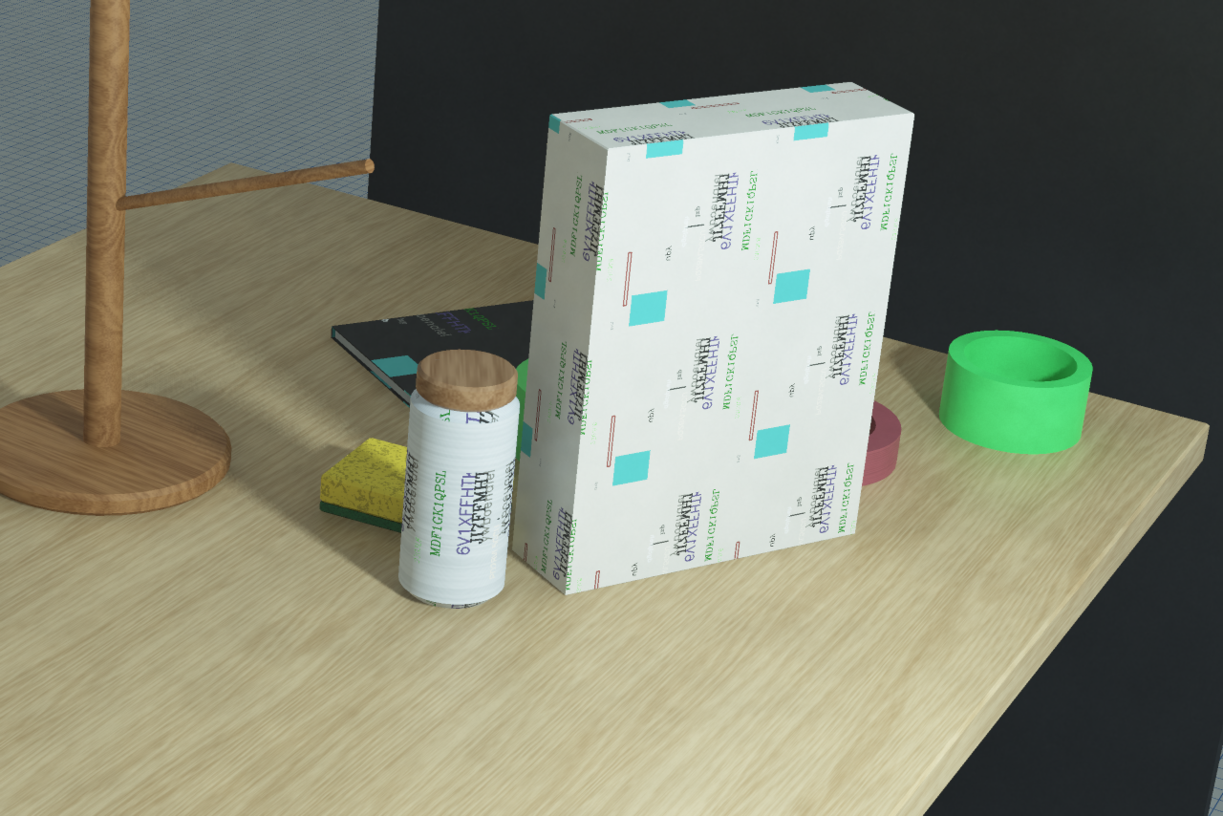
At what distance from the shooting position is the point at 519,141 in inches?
93.39

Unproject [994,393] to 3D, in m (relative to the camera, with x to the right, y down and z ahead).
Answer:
(0.251, -0.010, 1.829)

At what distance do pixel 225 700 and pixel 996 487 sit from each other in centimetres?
56.6

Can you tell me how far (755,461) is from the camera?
1.639 meters

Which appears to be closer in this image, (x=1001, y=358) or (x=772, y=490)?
(x=772, y=490)

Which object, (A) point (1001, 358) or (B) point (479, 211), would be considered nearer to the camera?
(A) point (1001, 358)

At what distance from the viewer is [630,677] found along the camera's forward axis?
4.990 feet

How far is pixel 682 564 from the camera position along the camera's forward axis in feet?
5.381

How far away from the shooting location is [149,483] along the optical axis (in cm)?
165.2

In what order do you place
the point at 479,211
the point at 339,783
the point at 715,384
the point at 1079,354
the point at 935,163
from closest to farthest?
the point at 339,783
the point at 715,384
the point at 1079,354
the point at 935,163
the point at 479,211

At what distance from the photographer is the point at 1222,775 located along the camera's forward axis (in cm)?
319.5

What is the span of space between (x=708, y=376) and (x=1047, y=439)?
0.342 meters

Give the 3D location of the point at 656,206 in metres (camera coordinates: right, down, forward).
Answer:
(0.025, -0.110, 1.524)

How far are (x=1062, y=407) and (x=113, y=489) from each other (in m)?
0.624

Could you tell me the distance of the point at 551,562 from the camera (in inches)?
63.29

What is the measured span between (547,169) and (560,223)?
3.1 centimetres

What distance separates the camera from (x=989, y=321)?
7.315 ft

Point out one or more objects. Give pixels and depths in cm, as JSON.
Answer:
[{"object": "box", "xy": [706, 329], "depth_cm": 157.8}]
